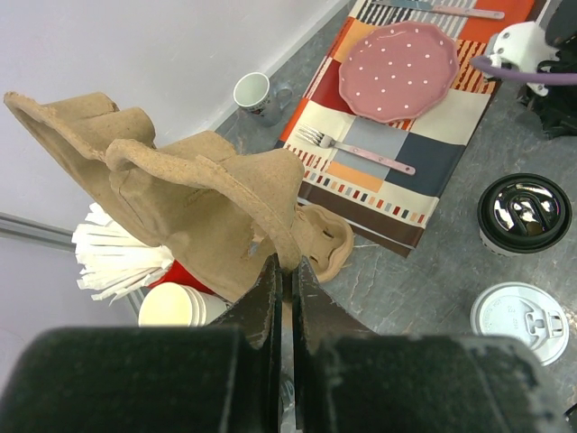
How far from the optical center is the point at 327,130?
0.63 m

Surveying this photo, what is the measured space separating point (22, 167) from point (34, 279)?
19.0 cm

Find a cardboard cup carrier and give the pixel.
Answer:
(198, 189)

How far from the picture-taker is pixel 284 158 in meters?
0.15

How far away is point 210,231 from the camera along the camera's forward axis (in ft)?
0.59

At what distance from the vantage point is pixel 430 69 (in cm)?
58.3

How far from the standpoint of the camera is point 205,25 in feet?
1.97

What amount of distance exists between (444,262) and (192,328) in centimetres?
52.5

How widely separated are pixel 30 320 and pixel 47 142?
0.48 m

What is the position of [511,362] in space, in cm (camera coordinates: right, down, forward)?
(2.0, 1.3, 3.2)

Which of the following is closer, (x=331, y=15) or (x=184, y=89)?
(x=184, y=89)

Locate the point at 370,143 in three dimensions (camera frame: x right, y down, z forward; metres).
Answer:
(0.129, -0.124, 0.595)

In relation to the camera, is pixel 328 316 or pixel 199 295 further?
pixel 199 295

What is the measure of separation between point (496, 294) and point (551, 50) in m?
0.27

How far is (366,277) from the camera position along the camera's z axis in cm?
53.9

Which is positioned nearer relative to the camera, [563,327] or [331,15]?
[563,327]

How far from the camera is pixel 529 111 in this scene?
1.704ft

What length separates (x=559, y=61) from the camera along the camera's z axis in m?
0.36
